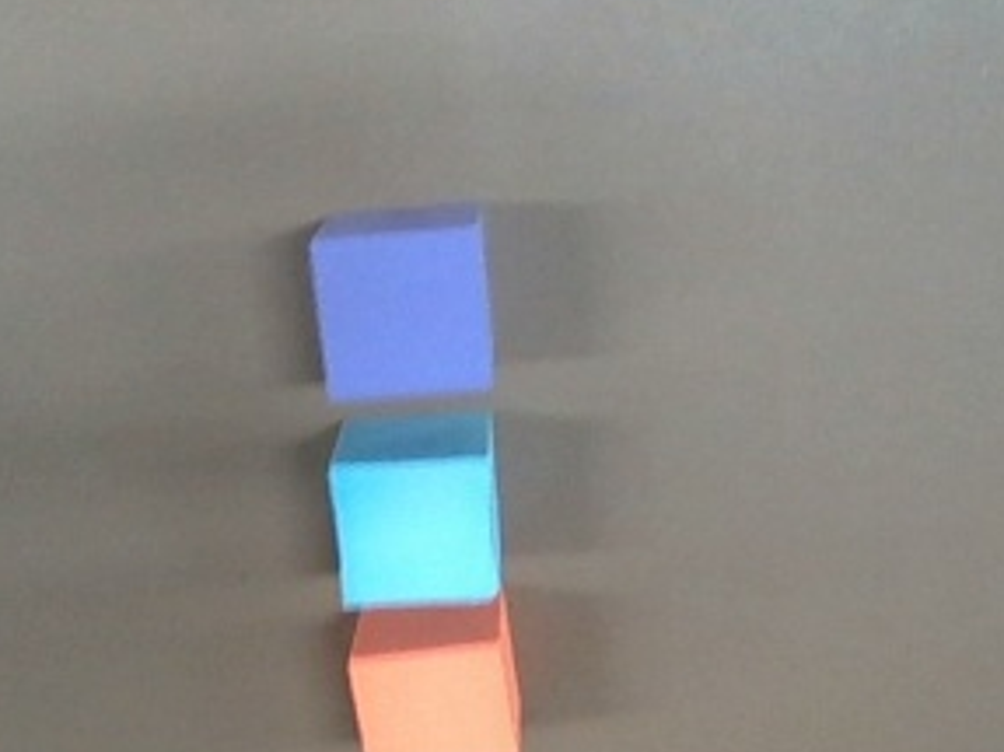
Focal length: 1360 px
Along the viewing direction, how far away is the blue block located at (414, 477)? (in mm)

Close to 519 mm.

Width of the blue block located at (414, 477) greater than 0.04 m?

Yes

